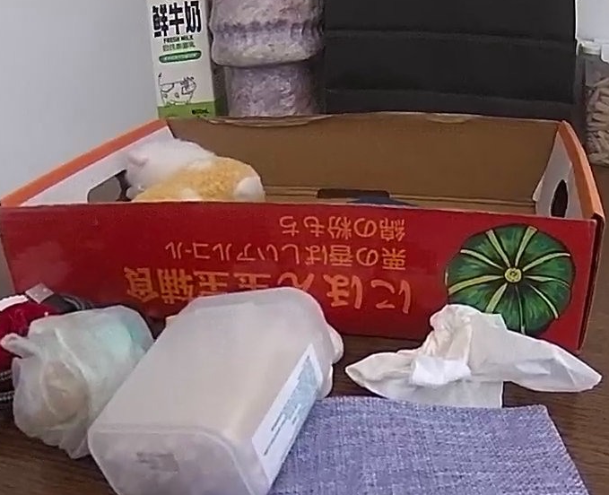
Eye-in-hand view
Question: Tell which is farther away: the surface at (467, 30) or the surface at (463, 299).
Answer: surface at (467, 30)

Question: Please report the distance between the lens and the box near (301, 264). Use m.
Answer: 0.326

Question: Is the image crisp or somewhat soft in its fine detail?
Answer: Somewhat soft

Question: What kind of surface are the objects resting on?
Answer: They are on a dark brown wooden tabletop, part of which is covered by a woven cloth.

Question: In terms of depth, which comes first from the camera: the surface at (443, 421) or the surface at (253, 160)?
Answer: surface at (443, 421)

Question: Please tell me the depth of the jar near (210, 400) as seen from the camera. Use m.
Answer: 0.215

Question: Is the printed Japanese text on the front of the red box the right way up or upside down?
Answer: The text is upside down.

